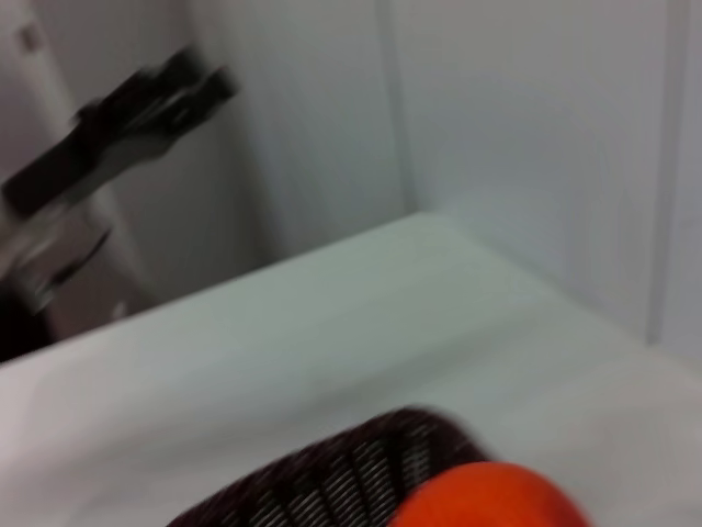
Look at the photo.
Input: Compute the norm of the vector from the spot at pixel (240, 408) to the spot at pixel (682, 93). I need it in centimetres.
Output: Roughly 42.0 centimetres in a straight line.
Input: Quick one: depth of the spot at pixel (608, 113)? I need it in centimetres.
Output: I'd estimate 49.5 centimetres.
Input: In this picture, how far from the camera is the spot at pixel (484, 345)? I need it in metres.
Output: Its depth is about 0.581 metres.
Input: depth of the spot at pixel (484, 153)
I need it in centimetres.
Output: Estimated at 66.2 centimetres.
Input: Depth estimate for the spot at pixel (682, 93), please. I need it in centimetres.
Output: I'd say 43.0 centimetres.
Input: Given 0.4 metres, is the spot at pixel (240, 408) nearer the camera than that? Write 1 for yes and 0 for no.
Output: 0
